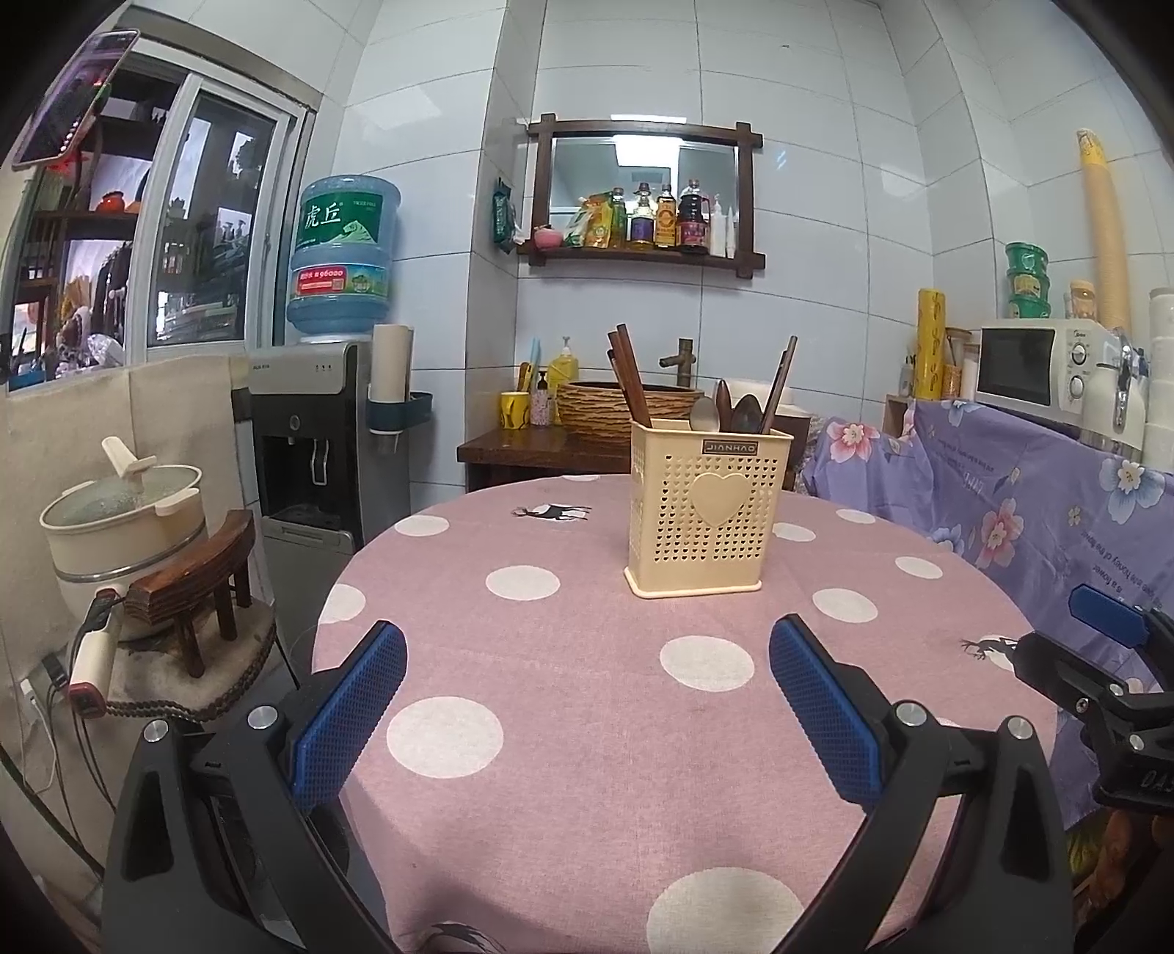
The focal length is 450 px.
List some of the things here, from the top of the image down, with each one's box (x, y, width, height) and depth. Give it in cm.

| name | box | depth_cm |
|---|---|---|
| wood framed mirror | [521, 113, 244, 166] | 120.9 |
| blue water bottle | [286, 175, 115, 161] | 79.5 |
| wooden chopsticks | [608, 324, 44, 103] | 37.1 |
| yellow soap bottle | [547, 336, 33, 87] | 134.2 |
| black water dispenser | [249, 340, 161, 333] | 88.3 |
| brown wicker basket | [557, 382, 144, 61] | 102.1 |
| yellow cup | [500, 391, 31, 39] | 127.7 |
| beige plastic utensil holder | [624, 419, 168, 179] | 38.4 |

